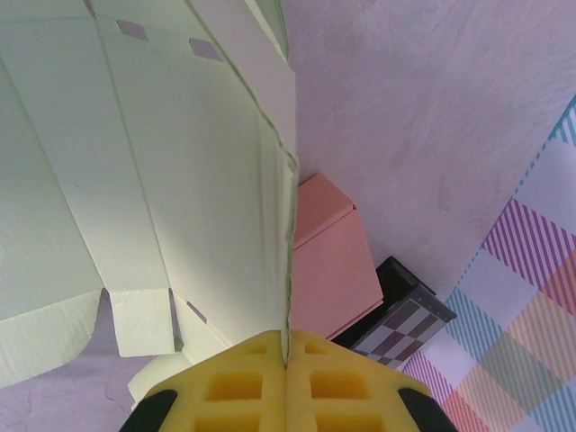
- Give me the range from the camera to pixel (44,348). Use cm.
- 20.8 cm.
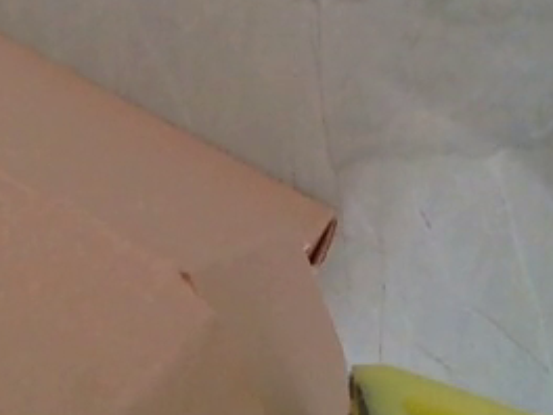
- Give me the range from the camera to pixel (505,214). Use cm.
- 20.1 cm.
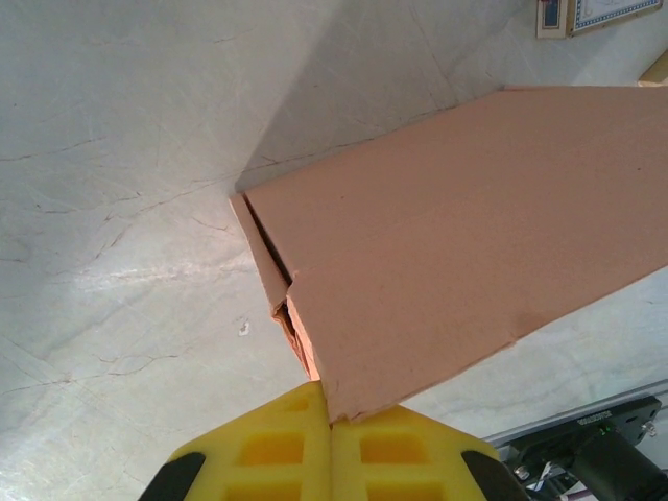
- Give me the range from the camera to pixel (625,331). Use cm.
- 36.7 cm.
